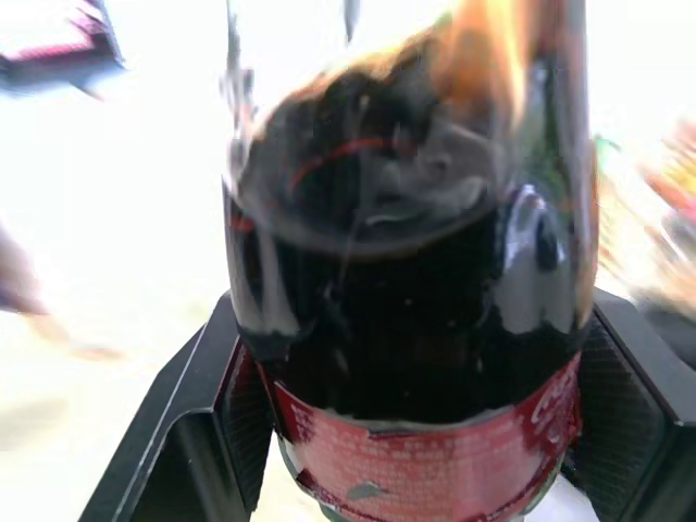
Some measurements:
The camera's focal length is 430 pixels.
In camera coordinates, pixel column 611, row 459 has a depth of 6.1 cm.
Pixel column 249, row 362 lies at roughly 6.6 cm from the camera.
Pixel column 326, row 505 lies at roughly 6.5 cm from the camera.
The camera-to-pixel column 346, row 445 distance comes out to 5.8 cm.
